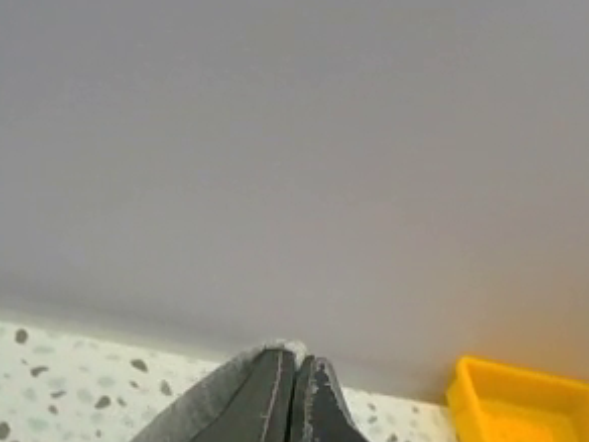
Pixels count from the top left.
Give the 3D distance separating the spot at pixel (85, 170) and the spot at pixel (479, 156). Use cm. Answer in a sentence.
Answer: The estimated distance from the spot at pixel (479, 156) to the spot at pixel (85, 170) is 40.0 centimeters.
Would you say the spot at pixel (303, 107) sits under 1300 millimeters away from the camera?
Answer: Yes
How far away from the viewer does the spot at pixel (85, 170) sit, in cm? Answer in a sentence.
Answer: Measured from the camera, the spot at pixel (85, 170) is 78.0 centimeters away.
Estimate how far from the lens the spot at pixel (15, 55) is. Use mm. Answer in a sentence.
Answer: The distance from the camera to the spot at pixel (15, 55) is 695 millimeters.
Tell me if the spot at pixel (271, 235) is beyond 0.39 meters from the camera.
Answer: Yes
